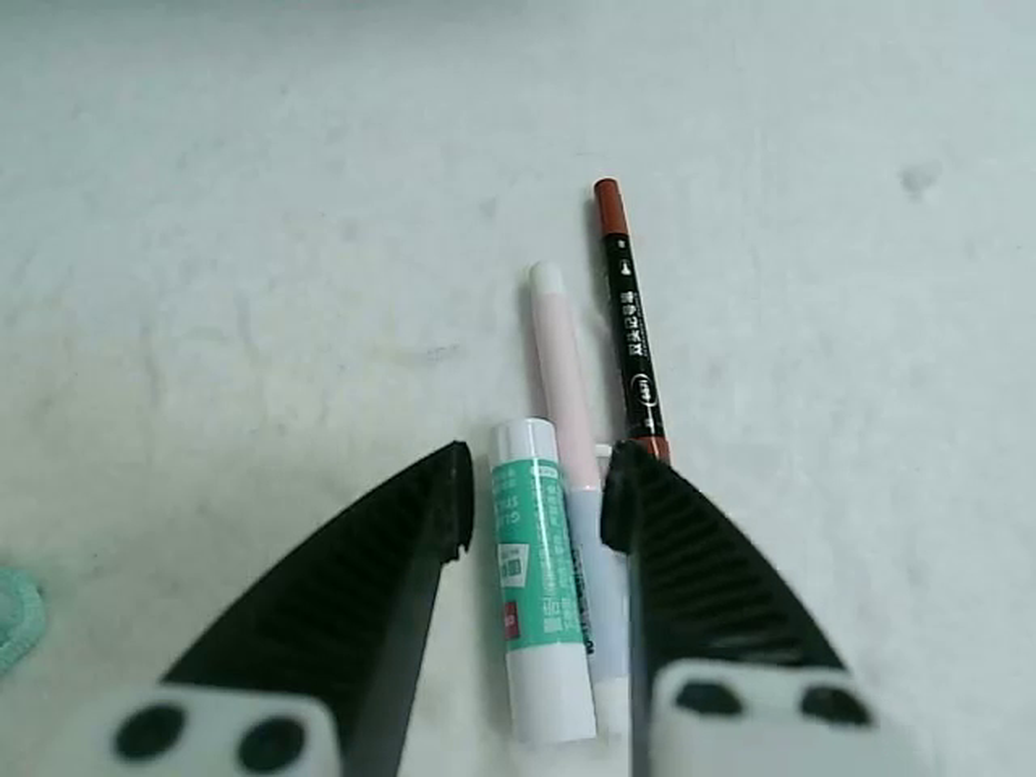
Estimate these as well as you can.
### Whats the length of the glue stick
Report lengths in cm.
9.6cm

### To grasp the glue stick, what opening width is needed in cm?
2.2cm

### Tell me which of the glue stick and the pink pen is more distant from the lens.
the pink pen

